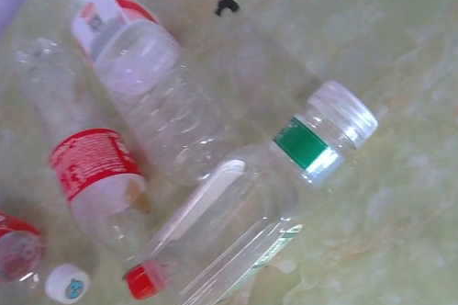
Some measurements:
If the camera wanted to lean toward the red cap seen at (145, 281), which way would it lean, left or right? Left.
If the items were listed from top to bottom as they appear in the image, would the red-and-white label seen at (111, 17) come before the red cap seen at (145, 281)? Yes.
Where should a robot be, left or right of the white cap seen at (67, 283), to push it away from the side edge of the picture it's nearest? Left.
